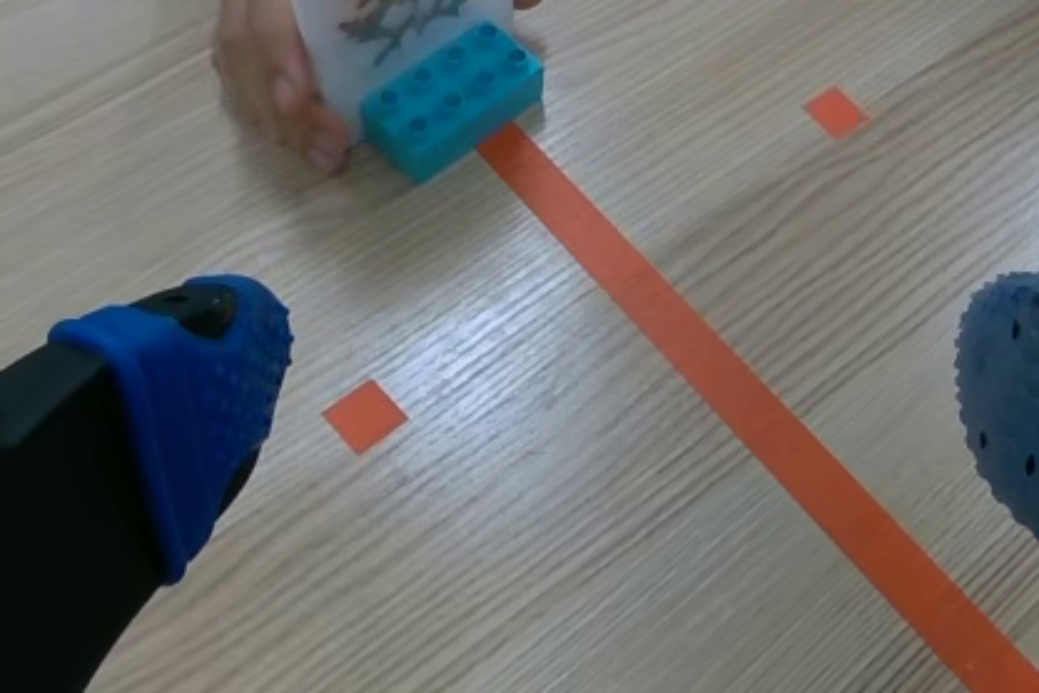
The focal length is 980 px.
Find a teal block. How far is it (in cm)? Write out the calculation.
Position in the image: (442, 108)
Edge pixels: (380, 148), (527, 53)
Size in pixels = sqrt((527 - 380)**2 + (148 - 53)**2) = 175 px
Physical size ~ 6.7 cm
Distance = focal length * physical size / size in pixels = 980 * 6.7 / 175 = 37.5 cm
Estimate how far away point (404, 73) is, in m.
0.363
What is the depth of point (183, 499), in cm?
10.0
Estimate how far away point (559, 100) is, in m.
0.389
